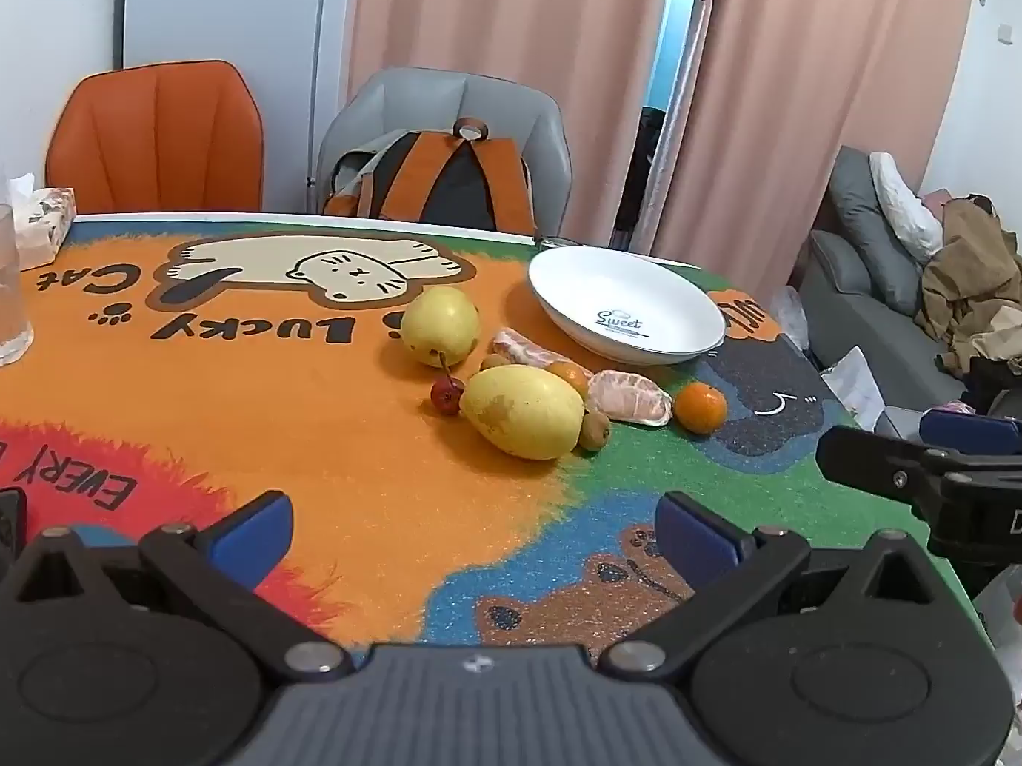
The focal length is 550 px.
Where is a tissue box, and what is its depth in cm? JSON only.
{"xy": [43, 223], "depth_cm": 46.4}
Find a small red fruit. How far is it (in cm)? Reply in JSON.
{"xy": [446, 390], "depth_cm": 38.8}
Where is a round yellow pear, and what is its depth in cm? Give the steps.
Pixel: (442, 323)
Endpoints: (412, 353), (470, 300)
Span in pixels = sqrt((470 - 412)**2 + (353 - 300)**2) = 79 px
True span ~ 6.2 cm
Distance from the camera = focal length * true span / span in pixels = 550 * 6.2 / 79 = 43.2 cm
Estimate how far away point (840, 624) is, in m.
0.055
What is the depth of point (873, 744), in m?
0.035
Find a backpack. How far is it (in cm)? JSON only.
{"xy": [458, 180], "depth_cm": 90.0}
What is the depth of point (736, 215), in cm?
185.1
